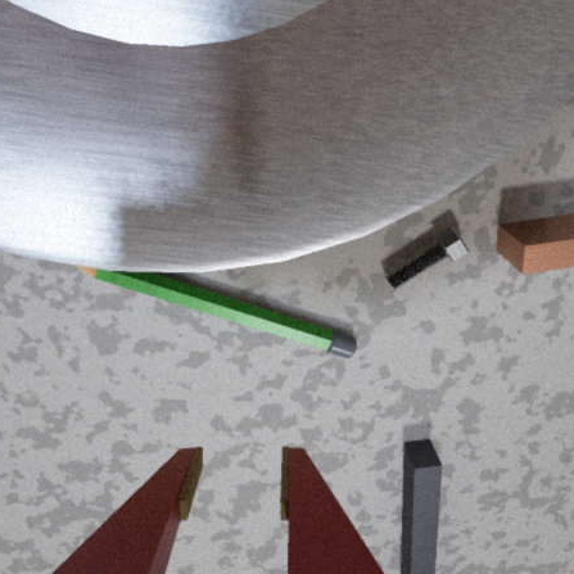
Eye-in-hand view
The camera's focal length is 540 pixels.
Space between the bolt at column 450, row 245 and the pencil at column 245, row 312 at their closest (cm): 2.1 cm
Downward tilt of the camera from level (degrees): 62 deg
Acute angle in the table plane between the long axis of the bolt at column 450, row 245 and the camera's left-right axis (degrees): 35 deg
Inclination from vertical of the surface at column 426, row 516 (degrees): 90 deg
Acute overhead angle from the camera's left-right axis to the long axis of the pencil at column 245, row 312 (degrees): 23 deg
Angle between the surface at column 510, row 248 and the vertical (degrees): 0 deg
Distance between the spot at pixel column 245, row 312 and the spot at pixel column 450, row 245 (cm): 6.5 cm
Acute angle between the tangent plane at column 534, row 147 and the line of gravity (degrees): 90 deg
